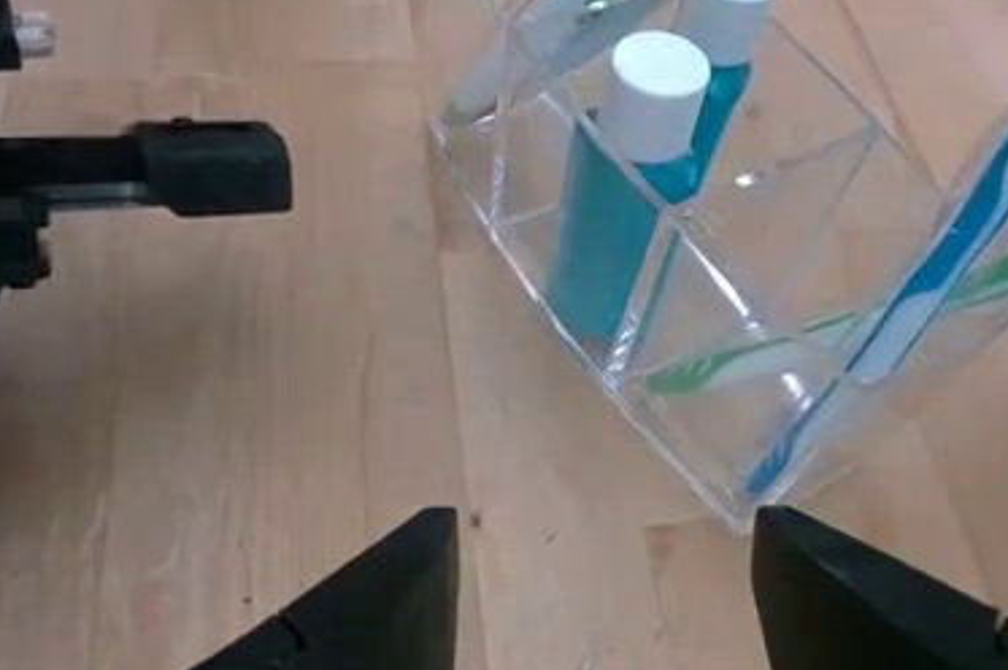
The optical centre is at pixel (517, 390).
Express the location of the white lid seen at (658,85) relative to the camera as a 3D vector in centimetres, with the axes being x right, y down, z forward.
(3.0, -6.7, 19.1)

